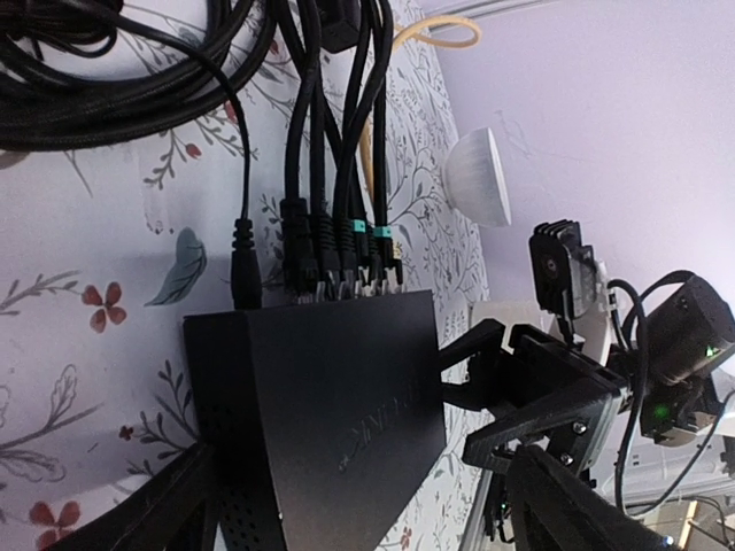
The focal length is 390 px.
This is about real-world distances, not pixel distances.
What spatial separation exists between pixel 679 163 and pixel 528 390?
58.2 centimetres

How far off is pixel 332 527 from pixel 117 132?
13.0 cm

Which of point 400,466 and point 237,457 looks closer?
point 237,457

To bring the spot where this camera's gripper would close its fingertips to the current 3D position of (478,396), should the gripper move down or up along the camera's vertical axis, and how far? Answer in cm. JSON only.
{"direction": "down", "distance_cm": 3.5}

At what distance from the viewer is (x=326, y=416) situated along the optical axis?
112 millimetres

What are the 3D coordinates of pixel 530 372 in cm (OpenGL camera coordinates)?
(10.9, -6.7, -23.7)

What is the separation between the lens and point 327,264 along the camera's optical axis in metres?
0.141

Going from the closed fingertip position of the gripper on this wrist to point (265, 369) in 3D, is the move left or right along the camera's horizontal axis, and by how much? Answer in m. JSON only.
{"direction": "left", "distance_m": 0.024}

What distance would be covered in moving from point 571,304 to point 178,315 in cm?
19.4

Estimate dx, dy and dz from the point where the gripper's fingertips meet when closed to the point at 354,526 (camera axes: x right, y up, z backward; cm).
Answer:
(-0.4, -3.6, -2.2)

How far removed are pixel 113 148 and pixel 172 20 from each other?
5.8 cm

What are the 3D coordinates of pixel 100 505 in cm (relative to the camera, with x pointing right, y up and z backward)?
(-6.2, -5.6, -6.6)

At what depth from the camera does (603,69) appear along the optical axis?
21.19 inches

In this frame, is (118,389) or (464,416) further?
(464,416)

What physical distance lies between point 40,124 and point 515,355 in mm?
284

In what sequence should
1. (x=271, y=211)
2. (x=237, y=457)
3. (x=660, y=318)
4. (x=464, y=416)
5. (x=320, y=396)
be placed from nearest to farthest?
(x=237, y=457) < (x=320, y=396) < (x=271, y=211) < (x=660, y=318) < (x=464, y=416)

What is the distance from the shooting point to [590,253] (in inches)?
7.55

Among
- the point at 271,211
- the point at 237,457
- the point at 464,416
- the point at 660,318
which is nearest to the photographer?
the point at 237,457

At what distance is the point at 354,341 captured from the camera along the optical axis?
13.5cm

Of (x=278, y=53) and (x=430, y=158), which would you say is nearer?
(x=278, y=53)

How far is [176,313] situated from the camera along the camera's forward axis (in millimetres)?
101

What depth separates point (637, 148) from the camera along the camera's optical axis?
0.540m

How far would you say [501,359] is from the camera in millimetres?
261

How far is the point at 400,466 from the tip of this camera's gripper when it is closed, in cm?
7.3

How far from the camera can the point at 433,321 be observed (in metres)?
0.224

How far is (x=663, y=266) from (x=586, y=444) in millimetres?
565

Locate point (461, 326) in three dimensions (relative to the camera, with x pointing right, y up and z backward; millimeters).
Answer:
(103, -60, -406)
